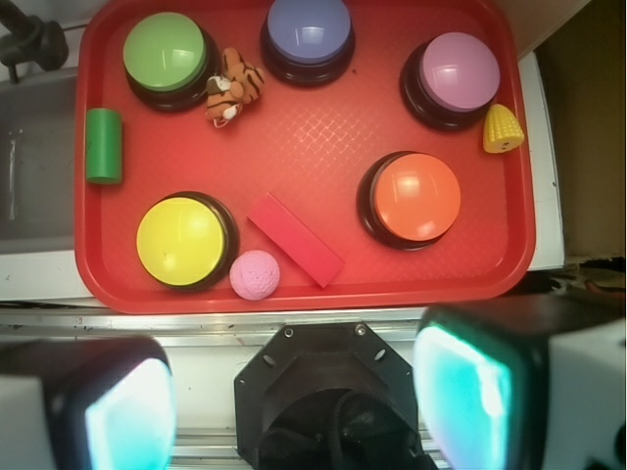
- the small pink dimpled ball broader than 68 millimeters
Return JSON.
- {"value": false}
- If you stretched a string from the small pink dimpled ball at (256, 275) straight to the pink button at (460, 71), how long would it be (mm)? Roughly is fine. Return JSON.
- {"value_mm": 240}
- What distance separates the pink button from the camera (mm)? Roughly is fine. Return JSON.
- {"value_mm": 260}
